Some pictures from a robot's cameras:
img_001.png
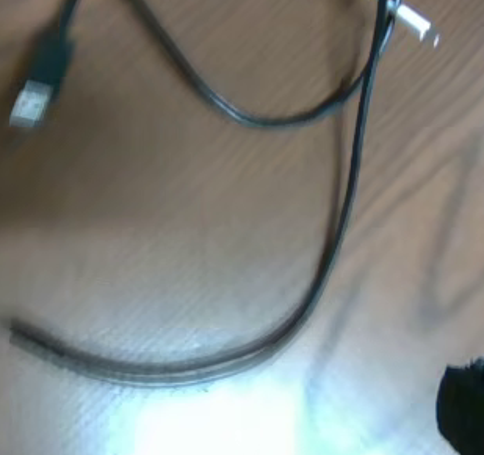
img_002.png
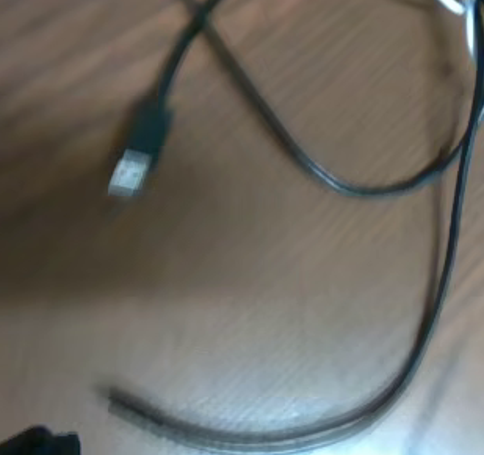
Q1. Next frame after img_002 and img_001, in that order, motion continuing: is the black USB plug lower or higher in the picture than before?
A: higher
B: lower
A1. A

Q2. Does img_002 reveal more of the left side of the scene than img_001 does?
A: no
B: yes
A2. B

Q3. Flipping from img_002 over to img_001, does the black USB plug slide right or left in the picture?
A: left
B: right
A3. A

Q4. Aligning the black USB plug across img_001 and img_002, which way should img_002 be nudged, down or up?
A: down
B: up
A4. B

